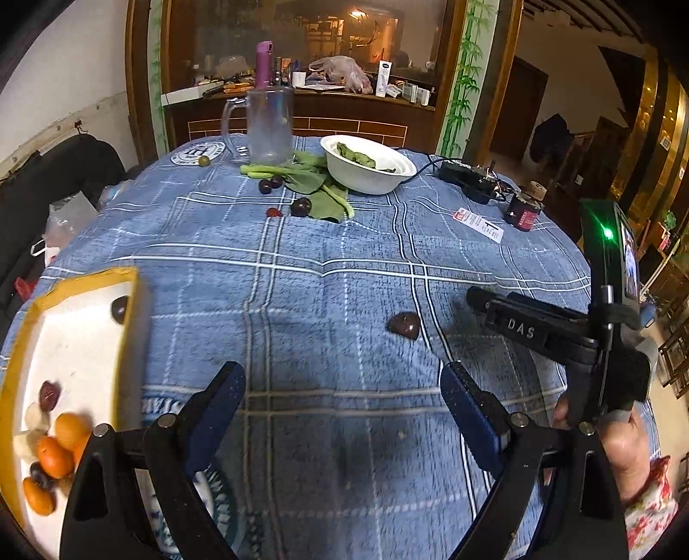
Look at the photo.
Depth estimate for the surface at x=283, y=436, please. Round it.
Approximately 15 cm.
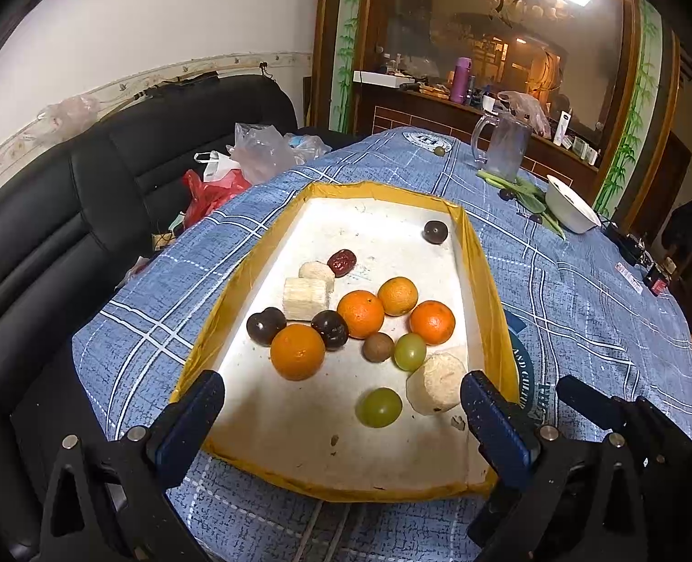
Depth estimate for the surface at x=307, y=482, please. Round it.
Approximately 13 cm.
